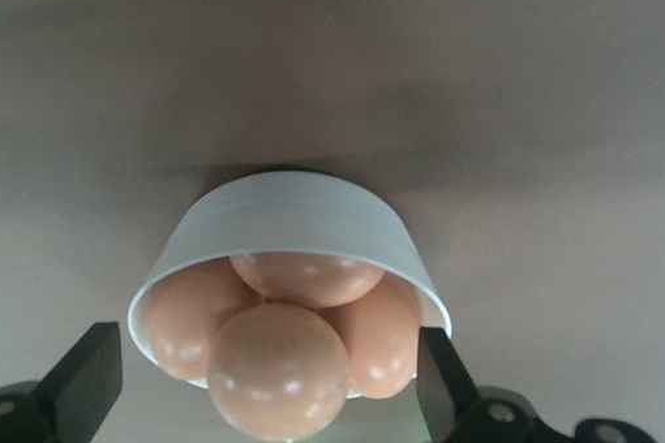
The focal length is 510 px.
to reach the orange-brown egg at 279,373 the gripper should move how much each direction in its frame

0.1 in to the right, 0.3 in down and 0.4 in back to get there.

